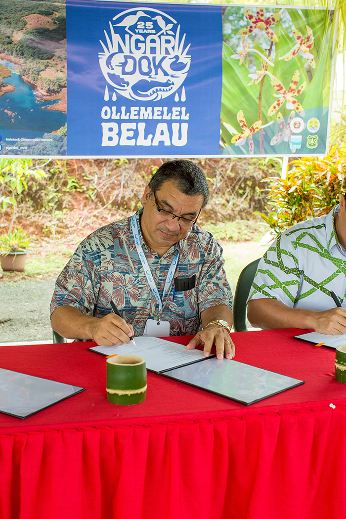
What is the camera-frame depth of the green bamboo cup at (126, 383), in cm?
122.0
